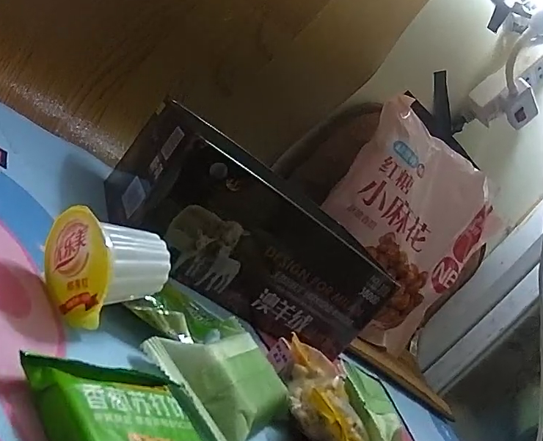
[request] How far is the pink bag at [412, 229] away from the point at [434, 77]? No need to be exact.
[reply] 18 centimetres
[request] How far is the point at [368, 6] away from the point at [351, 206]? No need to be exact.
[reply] 20 centimetres
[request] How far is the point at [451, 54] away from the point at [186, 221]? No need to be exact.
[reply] 42 centimetres
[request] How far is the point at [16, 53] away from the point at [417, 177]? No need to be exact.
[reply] 40 centimetres
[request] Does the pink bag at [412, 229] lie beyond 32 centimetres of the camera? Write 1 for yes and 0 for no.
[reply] 1
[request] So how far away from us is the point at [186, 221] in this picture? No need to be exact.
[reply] 32 centimetres
